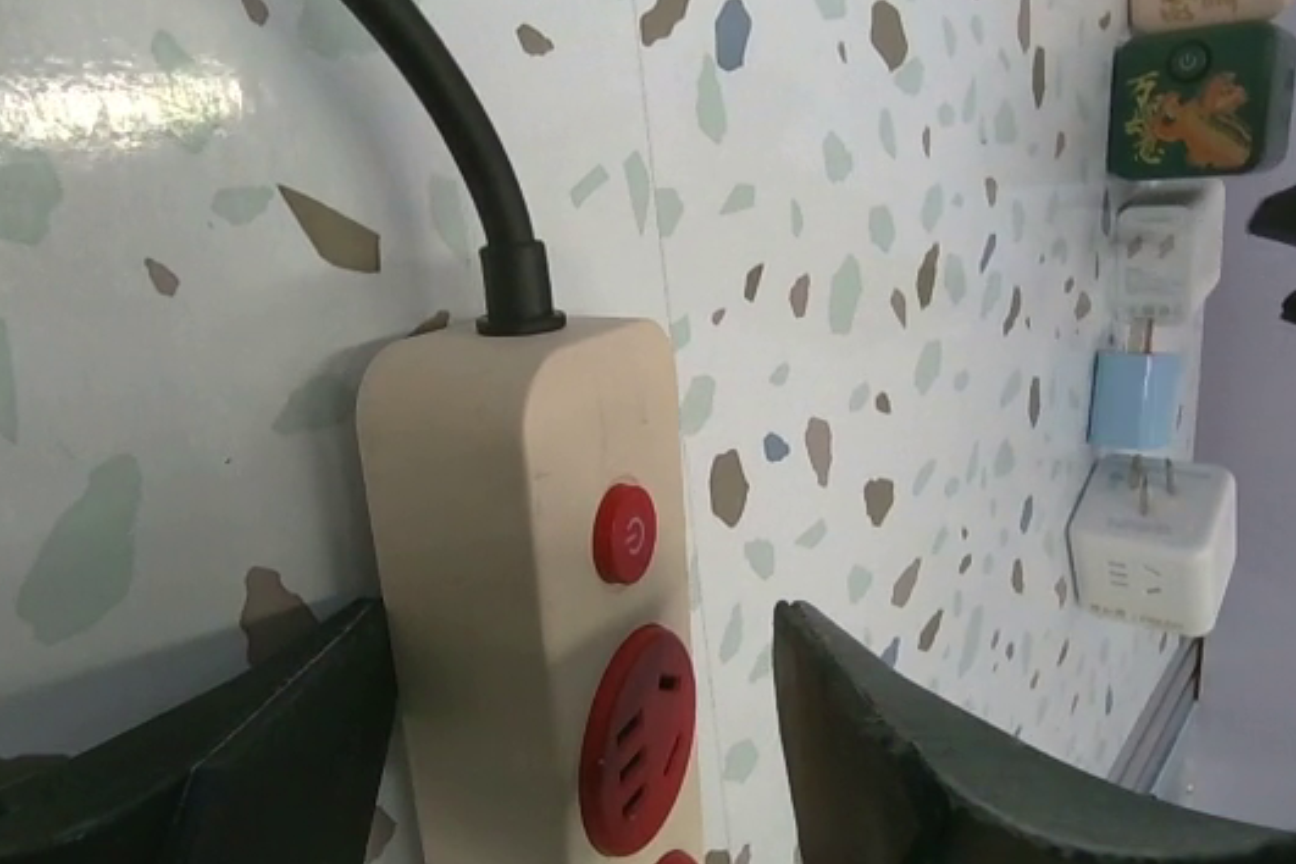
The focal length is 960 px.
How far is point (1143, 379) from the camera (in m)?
0.415
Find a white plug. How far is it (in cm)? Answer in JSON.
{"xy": [1153, 528], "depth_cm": 40.3}
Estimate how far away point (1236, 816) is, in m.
0.723
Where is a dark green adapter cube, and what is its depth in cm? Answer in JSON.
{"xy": [1202, 98], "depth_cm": 36.8}
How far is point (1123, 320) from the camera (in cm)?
44.7
